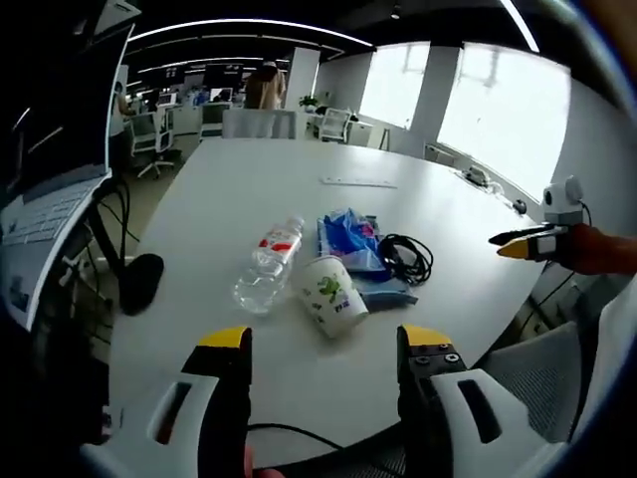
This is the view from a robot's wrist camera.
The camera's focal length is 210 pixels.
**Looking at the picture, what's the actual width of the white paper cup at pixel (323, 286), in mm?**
Roughly 58 mm.

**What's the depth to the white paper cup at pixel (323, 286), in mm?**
About 226 mm from the camera.

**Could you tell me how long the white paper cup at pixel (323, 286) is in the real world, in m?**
About 0.088 m, I think.

